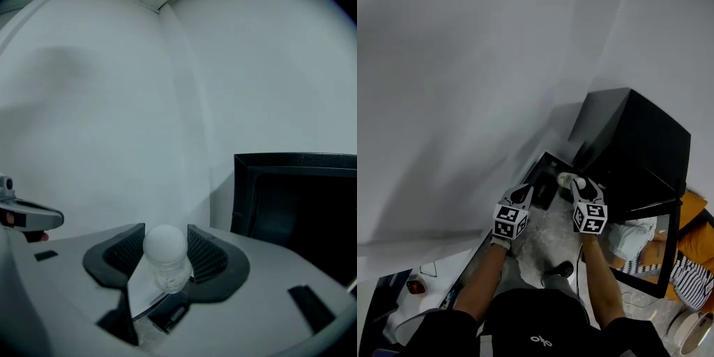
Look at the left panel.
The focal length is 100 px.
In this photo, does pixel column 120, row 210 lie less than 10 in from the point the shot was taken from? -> No.
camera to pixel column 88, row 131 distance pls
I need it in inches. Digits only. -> 10.0
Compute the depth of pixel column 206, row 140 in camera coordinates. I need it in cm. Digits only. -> 51.0
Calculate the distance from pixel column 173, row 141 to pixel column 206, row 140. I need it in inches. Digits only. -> 6.9
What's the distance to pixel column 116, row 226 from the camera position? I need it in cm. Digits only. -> 34.3
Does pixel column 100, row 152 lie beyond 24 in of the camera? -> No.
